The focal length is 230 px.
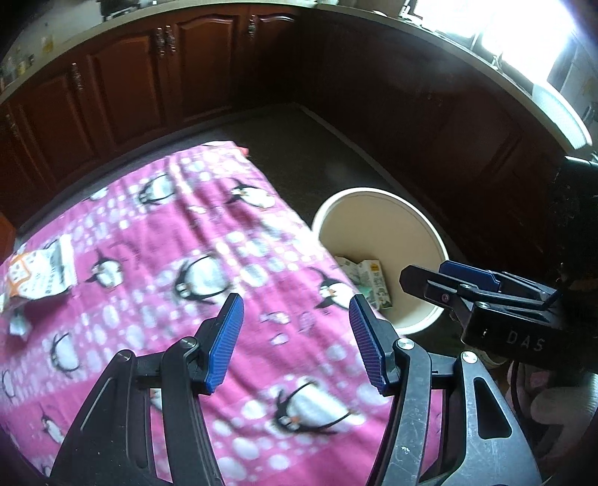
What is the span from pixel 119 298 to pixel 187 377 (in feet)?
0.592

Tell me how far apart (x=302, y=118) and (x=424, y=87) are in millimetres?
830

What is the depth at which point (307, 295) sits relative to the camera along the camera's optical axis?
7.88 inches

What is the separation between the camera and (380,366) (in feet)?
0.221

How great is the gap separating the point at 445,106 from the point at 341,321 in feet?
3.057

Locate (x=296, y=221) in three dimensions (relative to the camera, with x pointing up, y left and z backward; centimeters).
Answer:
(2.5, -0.1, -24.8)

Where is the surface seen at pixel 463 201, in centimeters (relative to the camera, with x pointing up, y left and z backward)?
(18.6, -71.6, -78.6)

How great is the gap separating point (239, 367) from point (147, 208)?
19.9cm

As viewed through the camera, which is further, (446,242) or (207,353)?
(446,242)

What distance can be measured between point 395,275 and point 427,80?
79.0 cm

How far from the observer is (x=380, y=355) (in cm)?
7.1

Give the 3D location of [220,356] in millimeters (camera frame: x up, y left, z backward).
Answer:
(-42, 29, -78)

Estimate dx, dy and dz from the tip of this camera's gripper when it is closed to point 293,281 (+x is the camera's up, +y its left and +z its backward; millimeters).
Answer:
(2, 2, -76)

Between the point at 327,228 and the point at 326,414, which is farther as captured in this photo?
the point at 327,228

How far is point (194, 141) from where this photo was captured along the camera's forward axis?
1083 mm

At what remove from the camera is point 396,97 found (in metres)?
0.798

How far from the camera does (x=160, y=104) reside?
2.685 feet

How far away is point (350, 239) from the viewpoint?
52.3cm

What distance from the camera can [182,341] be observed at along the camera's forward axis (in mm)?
74

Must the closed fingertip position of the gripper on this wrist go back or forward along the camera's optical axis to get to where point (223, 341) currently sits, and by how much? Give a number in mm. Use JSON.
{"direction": "back", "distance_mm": 47}

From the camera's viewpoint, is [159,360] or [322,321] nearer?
[159,360]

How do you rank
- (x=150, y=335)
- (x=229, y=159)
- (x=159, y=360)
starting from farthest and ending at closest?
1. (x=229, y=159)
2. (x=150, y=335)
3. (x=159, y=360)

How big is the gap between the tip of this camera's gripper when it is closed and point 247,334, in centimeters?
7.2

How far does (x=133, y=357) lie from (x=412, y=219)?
0.473 m

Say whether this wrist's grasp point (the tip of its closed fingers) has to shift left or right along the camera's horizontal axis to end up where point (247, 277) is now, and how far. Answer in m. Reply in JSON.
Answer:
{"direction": "left", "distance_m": 0.043}

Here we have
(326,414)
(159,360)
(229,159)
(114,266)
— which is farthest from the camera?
(229,159)

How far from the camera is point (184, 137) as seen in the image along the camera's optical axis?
107.2 cm
